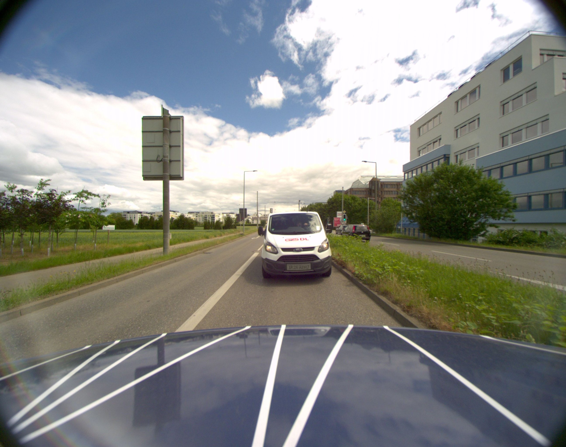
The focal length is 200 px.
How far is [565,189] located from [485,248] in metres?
14.3

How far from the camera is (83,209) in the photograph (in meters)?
17.2

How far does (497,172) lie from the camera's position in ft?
80.0

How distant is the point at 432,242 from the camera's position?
1525cm

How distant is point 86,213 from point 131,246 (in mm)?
4242

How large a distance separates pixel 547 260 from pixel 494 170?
23.4m

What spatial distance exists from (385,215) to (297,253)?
2207 cm

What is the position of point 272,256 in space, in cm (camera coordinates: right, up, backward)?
(-30, -81, -517)

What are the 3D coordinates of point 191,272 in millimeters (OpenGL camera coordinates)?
(-3354, -1709, -7225)

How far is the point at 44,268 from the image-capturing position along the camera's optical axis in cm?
1022

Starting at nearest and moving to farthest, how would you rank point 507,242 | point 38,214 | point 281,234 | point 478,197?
point 281,234 → point 478,197 → point 38,214 → point 507,242

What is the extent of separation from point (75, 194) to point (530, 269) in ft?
91.3

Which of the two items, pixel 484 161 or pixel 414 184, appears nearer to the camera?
pixel 414 184

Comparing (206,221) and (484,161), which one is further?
(206,221)

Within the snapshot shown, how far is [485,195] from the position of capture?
1291cm

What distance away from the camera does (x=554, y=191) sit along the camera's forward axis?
17655mm

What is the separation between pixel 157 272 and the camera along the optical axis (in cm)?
731

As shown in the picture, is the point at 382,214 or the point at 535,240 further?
the point at 382,214

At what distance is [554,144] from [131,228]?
9200 centimetres

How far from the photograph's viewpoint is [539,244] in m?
13.4

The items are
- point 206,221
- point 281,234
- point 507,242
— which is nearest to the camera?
point 281,234

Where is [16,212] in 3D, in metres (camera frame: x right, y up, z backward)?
(-19.30, 0.94, -14.36)

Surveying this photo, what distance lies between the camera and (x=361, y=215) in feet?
212
